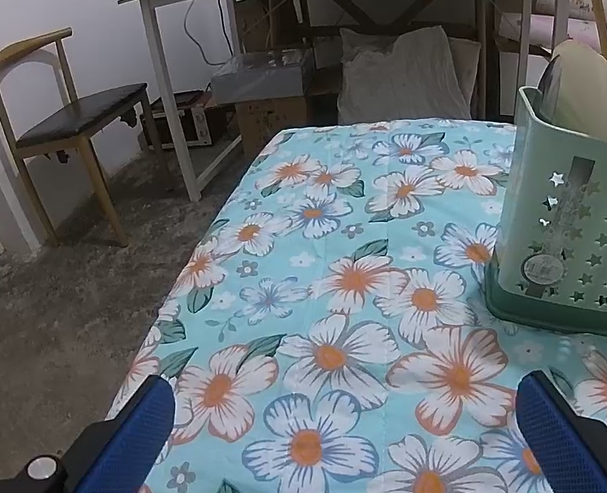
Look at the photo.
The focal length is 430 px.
Pixel (38, 27) has a depth from the camera of 3.9 feet.
Pixel (397, 55) has a depth from the camera of 4.4 feet.
Pixel (108, 56) has a depth from the camera of 5.1 feet.
